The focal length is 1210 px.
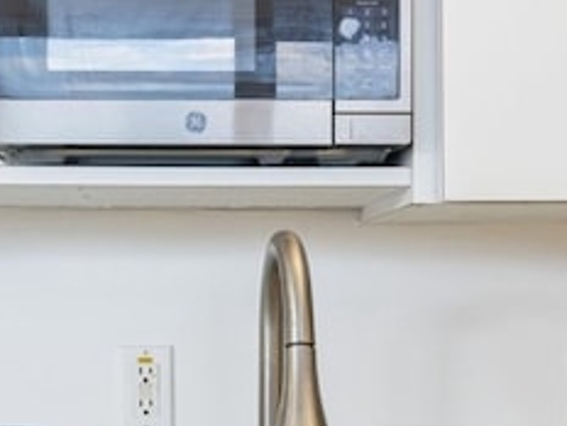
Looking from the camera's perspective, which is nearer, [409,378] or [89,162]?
[89,162]

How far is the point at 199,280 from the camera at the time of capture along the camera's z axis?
148cm

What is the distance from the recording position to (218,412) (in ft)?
4.80

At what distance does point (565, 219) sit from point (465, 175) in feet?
0.99

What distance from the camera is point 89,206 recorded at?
1446 millimetres

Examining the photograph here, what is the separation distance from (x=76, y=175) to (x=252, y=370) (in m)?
0.40

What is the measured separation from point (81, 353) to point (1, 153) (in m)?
0.34

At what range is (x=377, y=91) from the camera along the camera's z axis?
46.7 inches

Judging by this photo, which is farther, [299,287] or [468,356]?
[468,356]

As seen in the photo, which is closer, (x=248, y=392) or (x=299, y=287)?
(x=299, y=287)

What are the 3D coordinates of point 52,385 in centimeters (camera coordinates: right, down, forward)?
(-28, 21, 145)

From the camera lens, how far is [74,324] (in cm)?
146

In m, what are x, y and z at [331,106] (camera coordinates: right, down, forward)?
(0.04, -0.10, 1.18)

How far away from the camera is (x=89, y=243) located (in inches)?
57.7

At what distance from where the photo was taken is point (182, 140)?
1.17m

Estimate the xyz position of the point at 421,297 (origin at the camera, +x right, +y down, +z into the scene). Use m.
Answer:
(0.17, 0.10, 1.50)

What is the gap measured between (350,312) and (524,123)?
39cm

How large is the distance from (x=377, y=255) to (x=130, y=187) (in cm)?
39

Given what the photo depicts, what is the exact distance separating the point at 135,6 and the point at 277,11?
0.14 metres

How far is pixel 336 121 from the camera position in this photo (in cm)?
118

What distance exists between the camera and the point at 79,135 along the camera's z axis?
1.16 metres
